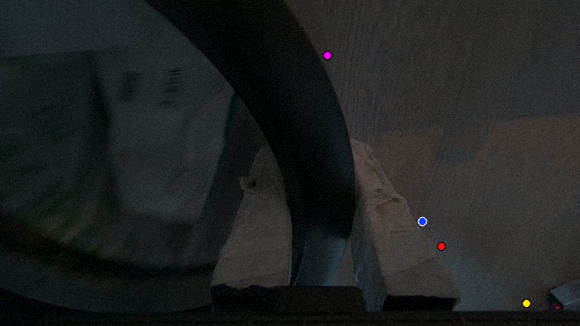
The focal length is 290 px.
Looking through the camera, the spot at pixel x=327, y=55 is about 0.445 metres away.
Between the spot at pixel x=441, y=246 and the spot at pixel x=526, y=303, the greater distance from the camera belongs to the spot at pixel x=526, y=303.
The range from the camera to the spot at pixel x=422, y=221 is 0.657 metres.
